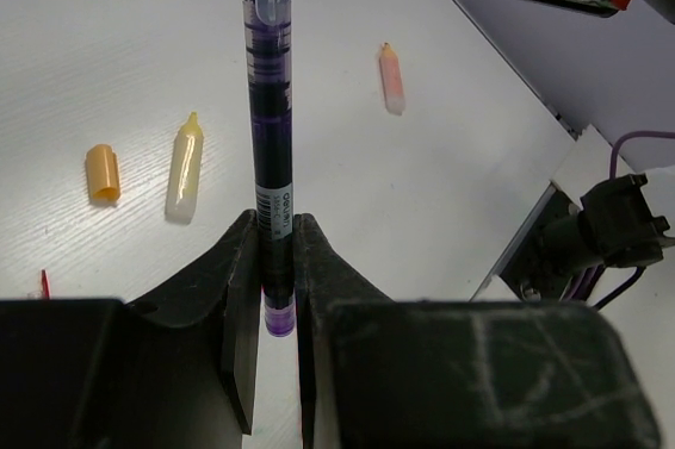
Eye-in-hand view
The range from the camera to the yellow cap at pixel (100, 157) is 36.6 centimetres.
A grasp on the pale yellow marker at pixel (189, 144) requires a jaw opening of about 2.4 centimetres.
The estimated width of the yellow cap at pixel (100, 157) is 2.4 centimetres.
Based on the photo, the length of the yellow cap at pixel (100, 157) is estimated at 4.4 centimetres.
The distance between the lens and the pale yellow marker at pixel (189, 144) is 41.6 centimetres.
